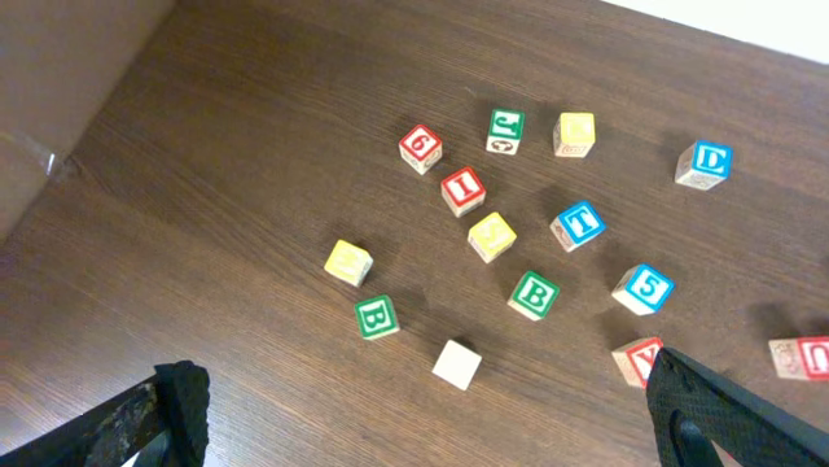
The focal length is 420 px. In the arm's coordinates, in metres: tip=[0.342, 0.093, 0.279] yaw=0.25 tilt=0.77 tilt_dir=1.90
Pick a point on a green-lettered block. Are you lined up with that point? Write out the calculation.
Green-lettered block: at (376, 310)
Spot straight below the gripper: (438, 373)
Offset right in the picture ≈ -0.052 m
Offset up in the picture ≈ 0.050 m
Picture right, in the arm's axes = (cos(yaw), sin(yaw)) = (cos(0.25), sin(0.25)) = (0.969, 0.247)
Picture up, in the arm's axes = (-sin(yaw), cos(yaw)) = (-0.247, 0.969)
Move = offset right × picture right + offset up × picture up = -0.052 × (0.969, 0.247) + 0.050 × (-0.247, 0.969) = (-0.063, 0.036) m
Target = tip + move = (0.342, 0.093) + (-0.063, 0.036) = (0.279, 0.129) m
Length of the move = √((-0.063)² + 0.036²) = 0.073 m
Lined up (within 0.02 m)? 0.073 ≥ 0.02, so no
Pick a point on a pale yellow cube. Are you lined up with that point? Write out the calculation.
Pale yellow cube: at (350, 263)
Spot straight below the gripper: (438, 373)
Offset right in the picture ≈ -0.077 m
Offset up in the picture ≈ 0.092 m
Picture right, in the arm's axes = (cos(yaw), sin(yaw)) = (cos(0.25), sin(0.25)) = (0.969, 0.247)
Picture up, in the arm's axes = (-sin(yaw), cos(yaw)) = (-0.247, 0.969)
Move = offset right × picture right + offset up × picture up = -0.077 × (0.969, 0.247) + 0.092 × (-0.247, 0.969) = (-0.097, 0.070) m
Target = tip + move = (0.342, 0.093) + (-0.097, 0.070) = (0.245, 0.163) m
Length of the move = √((-0.097)² + 0.070²) = 0.120 m
Lined up (within 0.02 m)? 0.120 ≥ 0.02, so no
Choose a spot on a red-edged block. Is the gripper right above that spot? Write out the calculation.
Red-edged block: at (461, 187)
Spot straight below the gripper: (438, 373)
Offset right in the picture ≈ 0.023 m
Offset up in the picture ≈ 0.161 m
Picture right, in the arm's axes = (cos(yaw), sin(yaw)) = (cos(0.25), sin(0.25)) = (0.969, 0.247)
Picture up, in the arm's axes = (-sin(yaw), cos(yaw)) = (-0.247, 0.969)
Move = offset right × picture right + offset up × picture up = 0.023 × (0.969, 0.247) + 0.161 × (-0.247, 0.969) = (-0.017, 0.162) m
Target = tip + move = (0.342, 0.093) + (-0.017, 0.162) = (0.325, 0.255) m
Length of the move = √((-0.017)² + 0.162²) = 0.163 m
Lined up (within 0.02 m)? 0.163 ≥ 0.02, so no
